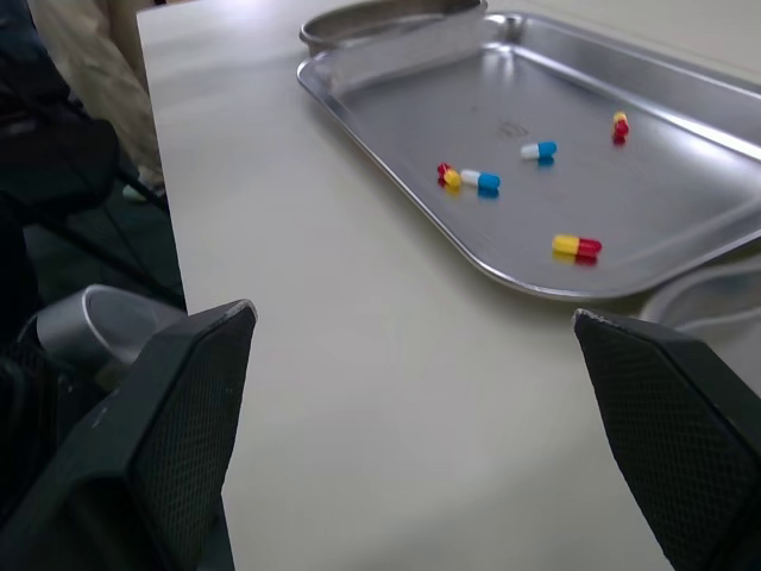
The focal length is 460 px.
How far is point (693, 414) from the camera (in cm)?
6.6
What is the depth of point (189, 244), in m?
0.251
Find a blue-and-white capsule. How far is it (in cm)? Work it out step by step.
Location: (471, 177)
Edge pixels: (460, 175), (499, 183)
Size in the image = sqrt((499 - 460)**2 + (183 - 175)**2) = 40 px
Actual size ~ 2.2 cm
Depth = focal length * actual size / size in the image = 460 * 2.2 / 40 = 25.3 cm
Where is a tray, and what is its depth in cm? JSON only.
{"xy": [460, 89], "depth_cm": 34.8}
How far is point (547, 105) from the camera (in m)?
0.316
